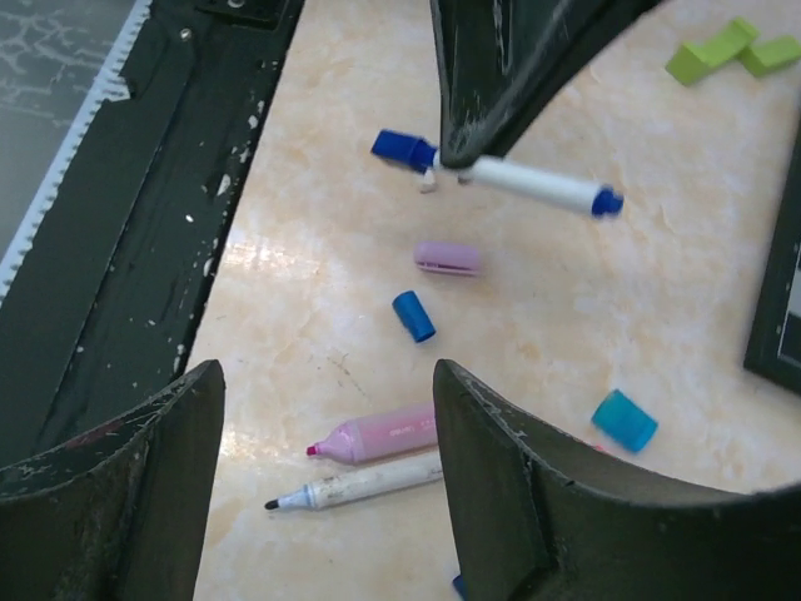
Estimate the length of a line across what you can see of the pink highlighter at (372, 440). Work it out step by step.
Actual size ≈ 2.4 cm
Opposite edges: (367, 415), (376, 458)
Size in the image = √((376 − 367)² + (458 − 415)²) = 44 px
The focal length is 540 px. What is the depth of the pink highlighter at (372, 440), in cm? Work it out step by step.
Depth = focal length × actual size / size in the image = 540 × 2.4 / 44 = 29.5 cm
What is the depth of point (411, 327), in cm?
33.8
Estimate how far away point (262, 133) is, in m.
0.407
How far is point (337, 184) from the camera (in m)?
0.391
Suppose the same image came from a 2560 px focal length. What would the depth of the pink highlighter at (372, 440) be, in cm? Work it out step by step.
Depth = focal length × actual size / size in the image = 2560 × 2.4 / 44 = 139.6 cm
